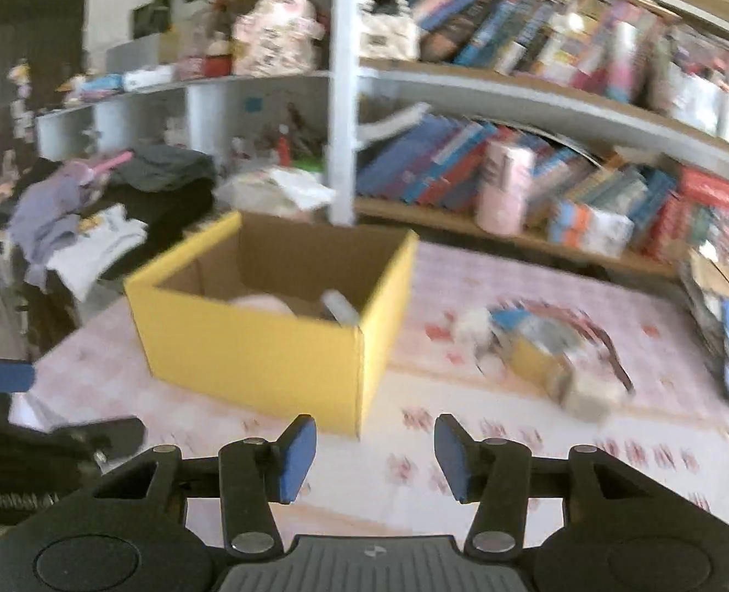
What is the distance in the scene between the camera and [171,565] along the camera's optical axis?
45 mm

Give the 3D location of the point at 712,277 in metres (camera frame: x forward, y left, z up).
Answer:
(0.498, -0.576, 0.045)

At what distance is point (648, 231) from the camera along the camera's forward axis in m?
0.685

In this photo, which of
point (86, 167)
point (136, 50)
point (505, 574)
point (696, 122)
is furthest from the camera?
point (136, 50)

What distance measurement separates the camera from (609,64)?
1.824ft

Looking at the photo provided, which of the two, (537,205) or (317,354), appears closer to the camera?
(317,354)

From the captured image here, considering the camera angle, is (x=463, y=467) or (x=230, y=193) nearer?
(x=463, y=467)

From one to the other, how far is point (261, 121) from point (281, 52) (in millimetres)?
401

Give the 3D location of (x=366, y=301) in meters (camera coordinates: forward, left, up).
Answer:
(0.524, -0.002, -0.007)

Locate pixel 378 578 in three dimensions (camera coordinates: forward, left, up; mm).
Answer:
(47, -2, -39)

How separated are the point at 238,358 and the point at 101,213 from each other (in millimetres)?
651

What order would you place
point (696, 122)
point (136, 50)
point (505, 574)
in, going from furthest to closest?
1. point (136, 50)
2. point (696, 122)
3. point (505, 574)

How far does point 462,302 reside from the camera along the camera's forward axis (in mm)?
573

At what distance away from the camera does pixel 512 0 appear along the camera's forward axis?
0.572 m

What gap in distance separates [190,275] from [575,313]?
1.761 ft

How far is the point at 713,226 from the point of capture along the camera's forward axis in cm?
56.9

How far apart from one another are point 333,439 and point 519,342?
23.2cm

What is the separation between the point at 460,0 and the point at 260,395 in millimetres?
731

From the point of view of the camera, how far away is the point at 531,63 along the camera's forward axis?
62.4cm

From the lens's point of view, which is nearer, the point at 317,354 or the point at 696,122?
the point at 317,354

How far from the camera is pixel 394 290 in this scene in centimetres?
39.9

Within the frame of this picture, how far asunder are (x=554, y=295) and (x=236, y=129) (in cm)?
91.5

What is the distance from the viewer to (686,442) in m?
0.334
